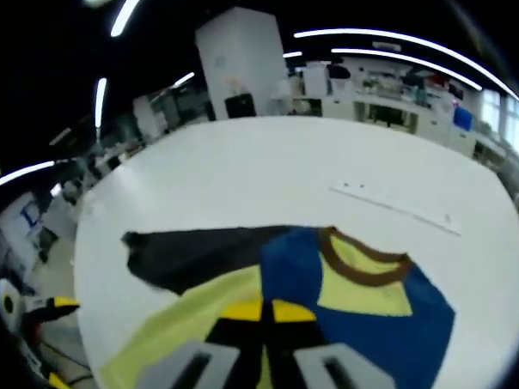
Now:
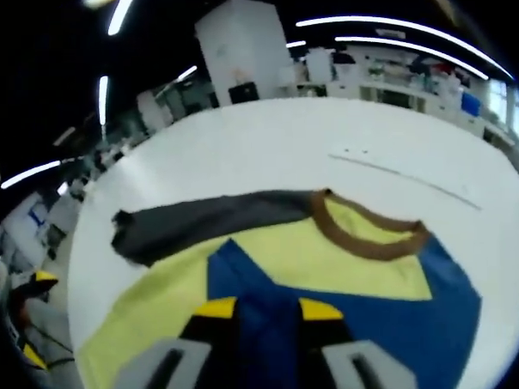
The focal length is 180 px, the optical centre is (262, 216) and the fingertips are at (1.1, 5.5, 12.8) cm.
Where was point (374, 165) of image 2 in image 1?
[370, 200]
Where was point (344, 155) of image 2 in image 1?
[343, 190]
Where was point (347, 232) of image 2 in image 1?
[347, 264]
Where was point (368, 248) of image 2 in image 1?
[363, 277]
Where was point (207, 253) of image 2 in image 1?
[231, 282]
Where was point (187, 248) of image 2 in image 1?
[213, 278]
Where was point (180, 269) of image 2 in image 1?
[208, 296]
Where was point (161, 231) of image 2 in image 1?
[181, 258]
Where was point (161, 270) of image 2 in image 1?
[190, 299]
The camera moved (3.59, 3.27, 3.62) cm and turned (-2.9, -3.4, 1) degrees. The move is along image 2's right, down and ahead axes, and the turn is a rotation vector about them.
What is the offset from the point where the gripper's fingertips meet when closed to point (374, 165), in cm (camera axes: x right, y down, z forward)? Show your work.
Match in image 1: (370, 200)
Lens distortion: too large to triangulate
Estimated depth ≈ 24.4 cm
Right of the camera ≈ 18.1 cm
Down from the camera ≈ -8.4 cm
From the fingertips = (right, down, depth) - fingertips = (18.1, -8.4, 24.4) - (1.1, 5.5, 12.8) = (17.0, -13.9, 11.6) cm
Is that point where the fingertips would close? no
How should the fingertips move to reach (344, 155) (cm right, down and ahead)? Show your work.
Match in image 1: (343, 190)
Lens distortion: too large to triangulate
Estimated depth ≈ 27.9 cm
Right of the camera ≈ 14.4 cm
Down from the camera ≈ -10.7 cm
From the fingertips = (right, down, depth) - fingertips = (14.4, -10.7, 27.9) - (1.1, 5.5, 12.8) = (13.3, -16.2, 15.1) cm
Is that point where the fingertips would close? no
